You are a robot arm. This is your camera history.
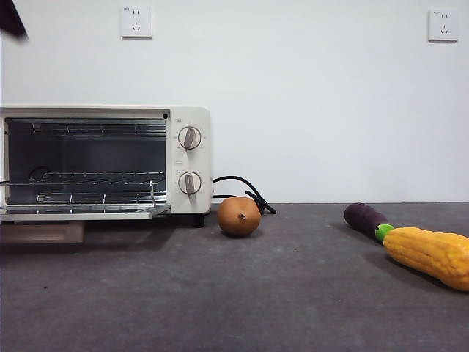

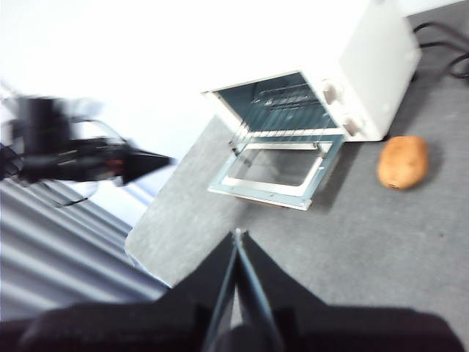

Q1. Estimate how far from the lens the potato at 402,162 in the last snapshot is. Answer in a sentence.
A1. It's roughly 461 mm from the lens.

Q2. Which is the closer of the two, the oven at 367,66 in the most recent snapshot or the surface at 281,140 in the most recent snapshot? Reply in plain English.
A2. Going with the oven at 367,66 in the most recent snapshot.

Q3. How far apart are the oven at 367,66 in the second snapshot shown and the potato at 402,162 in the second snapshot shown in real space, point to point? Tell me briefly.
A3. About 152 mm.

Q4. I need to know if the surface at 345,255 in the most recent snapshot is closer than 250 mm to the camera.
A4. no

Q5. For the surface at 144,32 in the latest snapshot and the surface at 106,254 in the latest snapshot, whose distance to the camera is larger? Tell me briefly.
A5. the surface at 106,254 in the latest snapshot

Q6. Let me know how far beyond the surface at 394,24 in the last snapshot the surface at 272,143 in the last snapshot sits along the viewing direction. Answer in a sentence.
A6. The surface at 272,143 in the last snapshot is farther by 174 mm.

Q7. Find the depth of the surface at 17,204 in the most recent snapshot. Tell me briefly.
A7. 1408 mm or so.

